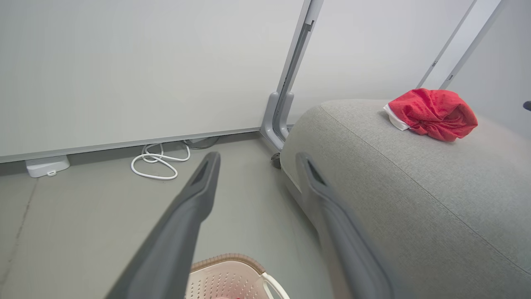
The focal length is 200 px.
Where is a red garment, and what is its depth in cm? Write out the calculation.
Position in the image: (432, 114)
Opposite edges: (425, 135), (437, 89)
Apparent span = √((437 − 425)² + (135 − 89)²) = 48 px
True span ≈ 10.6 cm
Depth = focal length × true span / apparent span = 200 × 10.6 / 48 = 44.2 cm
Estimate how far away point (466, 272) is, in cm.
27.1
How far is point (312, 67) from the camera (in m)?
0.789
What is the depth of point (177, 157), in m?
0.712
